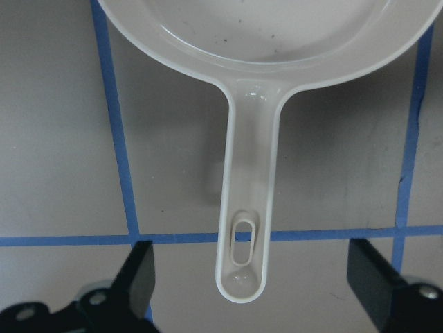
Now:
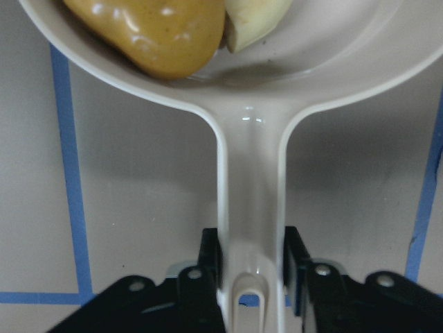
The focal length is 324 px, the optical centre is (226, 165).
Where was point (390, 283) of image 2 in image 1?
on the gripper
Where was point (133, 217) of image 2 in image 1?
[168, 171]
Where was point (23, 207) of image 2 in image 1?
[83, 167]
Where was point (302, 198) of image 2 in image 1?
[304, 148]
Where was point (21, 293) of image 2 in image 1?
[84, 236]
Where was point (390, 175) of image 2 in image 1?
[377, 124]
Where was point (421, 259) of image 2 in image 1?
[409, 196]
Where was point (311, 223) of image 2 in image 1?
[313, 169]
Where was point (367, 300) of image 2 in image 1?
on the gripper
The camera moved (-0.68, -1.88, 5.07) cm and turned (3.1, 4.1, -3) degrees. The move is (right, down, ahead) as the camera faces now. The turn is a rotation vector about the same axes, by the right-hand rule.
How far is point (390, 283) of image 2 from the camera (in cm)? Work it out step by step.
In image 1: it moves with the camera, so can't triangulate
Depth ≈ 10.1 cm
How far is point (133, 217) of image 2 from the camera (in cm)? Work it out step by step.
In image 1: (168, 171)
Lens distortion: small
Corrected for the turn = (168, 171) rotated by (-3.1, -4.1, 3) degrees = (143, 185)
Shift in y = 185 - 217 = -32 px
Pixels from centre = 185 - 165 = 20 px
Depth = (focal length · move down - pixels from centre · move ahead) / shift = (324 · (-1.88) - 20 · 5.07) / (-32) = (-609.12 - 101.4) / (-32) = -710.52 / (-32) = 22.2 cm
